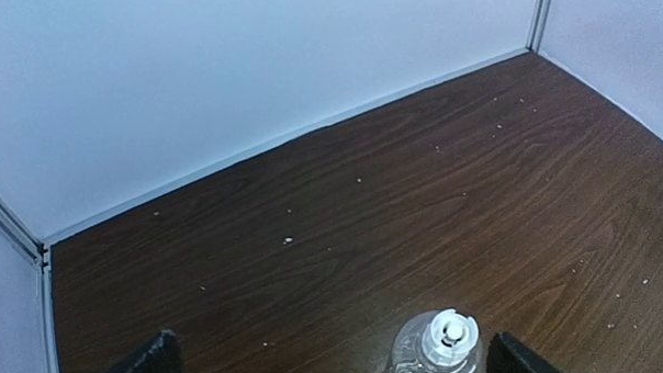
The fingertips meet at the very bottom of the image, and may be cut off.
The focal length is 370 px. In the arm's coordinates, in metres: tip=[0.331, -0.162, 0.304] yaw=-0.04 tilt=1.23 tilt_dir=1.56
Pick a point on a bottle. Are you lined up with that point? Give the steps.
Bottle: pixel (436, 352)
Going straight down, the gripper lands: below the picture
Gap right in the picture ≈ 0.055 m
Gap up in the picture ≈ 0.037 m
Picture right, in the arm's axes = (cos(yaw), sin(yaw)) = (cos(-0.04), sin(-0.04)) = (0.999, -0.040)
Picture up, in the arm's axes = (-sin(yaw), cos(yaw)) = (0.040, 0.999)
Move = gap right · picture right + gap up · picture up = 0.055 · (0.999, -0.040) + 0.037 · (0.040, 0.999) = (0.056, 0.035) m
Goal = tip + move = (0.331, -0.162) + (0.056, 0.035) = (0.387, -0.127) m
Length of the move = √(0.056² + 0.035²) = 0.066 m
Lined up (within 0.02 m)? 0.066 ≥ 0.02, so no
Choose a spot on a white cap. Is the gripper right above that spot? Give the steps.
White cap: pixel (450, 336)
Going straight down, the gripper lands: below the picture
Gap right in the picture ≈ 0.063 m
Gap up in the picture ≈ 0.044 m
Picture right, in the arm's axes = (cos(yaw), sin(yaw)) = (cos(-0.04), sin(-0.04)) = (0.999, -0.040)
Picture up, in the arm's axes = (-sin(yaw), cos(yaw)) = (0.040, 0.999)
Move = gap right · picture right + gap up · picture up = 0.063 · (0.999, -0.040) + 0.044 · (0.040, 0.999) = (0.065, 0.041) m
Goal = tip + move = (0.331, -0.162) + (0.065, 0.041) = (0.396, -0.121) m
Length of the move = √(0.065² + 0.041²) = 0.077 m
Lined up (within 0.02 m)? 0.077 ≥ 0.02, so no
